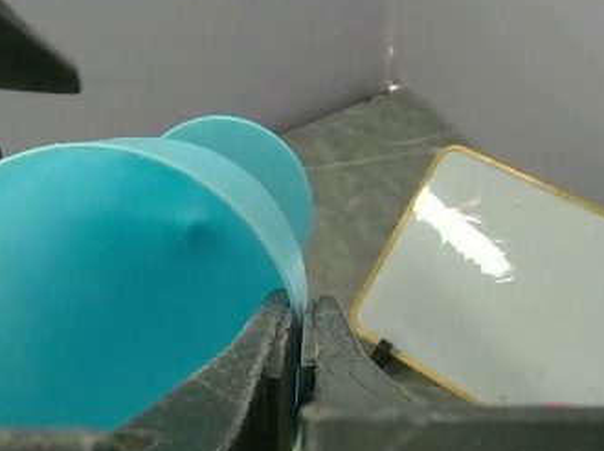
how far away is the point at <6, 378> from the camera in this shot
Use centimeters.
About 15.1 centimeters from the camera.
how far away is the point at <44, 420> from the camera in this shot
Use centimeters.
Its depth is about 15.5 centimeters.
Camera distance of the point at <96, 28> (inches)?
I'd say 30.9 inches.
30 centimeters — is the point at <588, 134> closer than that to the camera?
No
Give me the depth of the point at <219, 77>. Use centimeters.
Maybe 90.3 centimeters.
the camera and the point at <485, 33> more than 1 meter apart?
No
